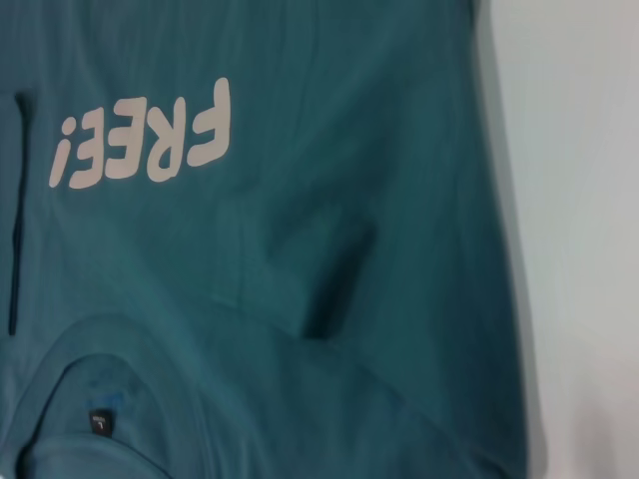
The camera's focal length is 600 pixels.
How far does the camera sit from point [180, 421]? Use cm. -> The camera is 32.2cm from point [180, 421].
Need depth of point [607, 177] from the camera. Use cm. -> The camera is 21.6cm from point [607, 177].
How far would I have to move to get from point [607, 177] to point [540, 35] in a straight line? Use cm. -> About 6.4cm.
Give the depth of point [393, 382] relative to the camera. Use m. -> It's roughly 0.249m from the lens.
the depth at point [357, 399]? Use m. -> Roughly 0.258m.
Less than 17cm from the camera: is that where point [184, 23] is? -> nope
